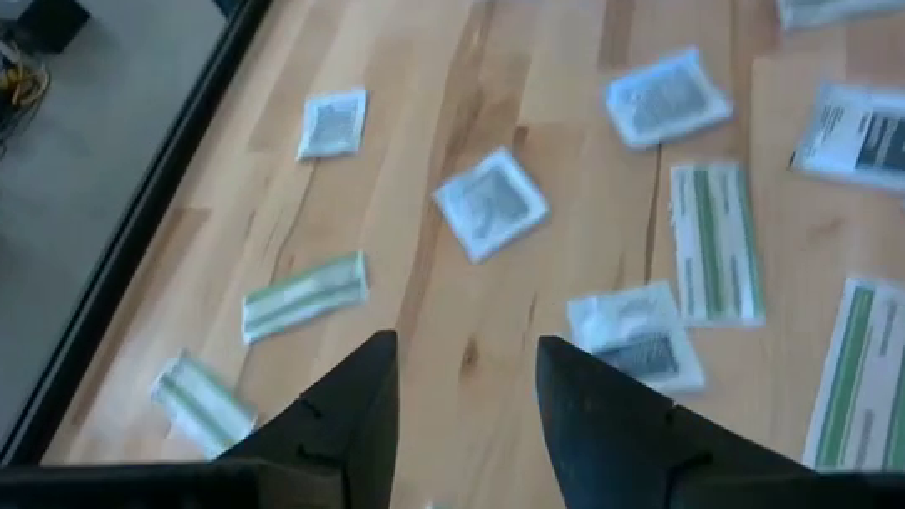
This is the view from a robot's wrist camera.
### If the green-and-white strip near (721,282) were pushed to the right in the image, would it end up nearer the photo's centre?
no

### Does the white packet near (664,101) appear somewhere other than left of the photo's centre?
yes

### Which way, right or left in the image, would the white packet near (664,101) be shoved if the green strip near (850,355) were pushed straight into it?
left

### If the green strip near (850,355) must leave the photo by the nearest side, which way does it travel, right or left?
right

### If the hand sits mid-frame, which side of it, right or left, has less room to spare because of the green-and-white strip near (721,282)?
right

